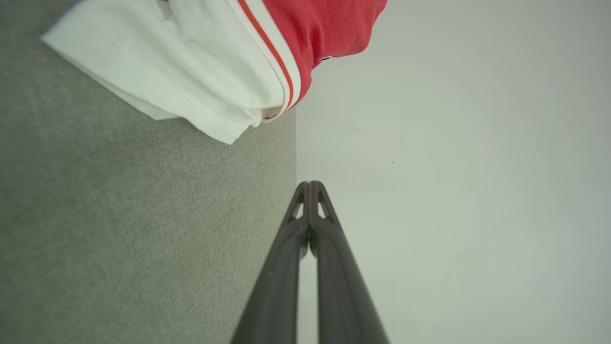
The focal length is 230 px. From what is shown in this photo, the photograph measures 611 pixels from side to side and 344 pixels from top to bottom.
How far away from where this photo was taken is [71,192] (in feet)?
0.300

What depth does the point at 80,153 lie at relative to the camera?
92 millimetres

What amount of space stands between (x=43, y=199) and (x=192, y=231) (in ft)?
0.313

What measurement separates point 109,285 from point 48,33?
114 mm

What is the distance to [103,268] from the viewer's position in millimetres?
110

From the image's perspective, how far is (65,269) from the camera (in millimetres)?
93

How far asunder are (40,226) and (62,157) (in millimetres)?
27

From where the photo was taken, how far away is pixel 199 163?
16.6cm

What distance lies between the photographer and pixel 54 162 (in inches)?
3.31

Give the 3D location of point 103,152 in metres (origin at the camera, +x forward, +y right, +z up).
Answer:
(0.101, -0.088, 0.006)

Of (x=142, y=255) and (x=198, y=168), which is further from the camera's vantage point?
(x=198, y=168)

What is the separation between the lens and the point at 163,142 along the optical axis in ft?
0.434

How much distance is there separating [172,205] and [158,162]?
3.1 cm

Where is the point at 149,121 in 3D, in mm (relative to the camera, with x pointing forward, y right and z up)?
(122, -80, 23)

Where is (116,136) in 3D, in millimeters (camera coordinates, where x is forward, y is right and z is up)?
(106, -86, 13)

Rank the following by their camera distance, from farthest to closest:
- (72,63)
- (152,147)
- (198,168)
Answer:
(198,168)
(152,147)
(72,63)

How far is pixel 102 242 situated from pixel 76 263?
1.2 cm

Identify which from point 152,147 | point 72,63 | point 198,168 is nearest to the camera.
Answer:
point 72,63

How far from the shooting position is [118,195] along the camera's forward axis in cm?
11.2

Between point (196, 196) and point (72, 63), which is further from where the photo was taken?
point (196, 196)

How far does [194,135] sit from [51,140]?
0.079 meters

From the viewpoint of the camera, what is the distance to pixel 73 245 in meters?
0.095

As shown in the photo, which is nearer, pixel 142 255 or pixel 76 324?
pixel 76 324
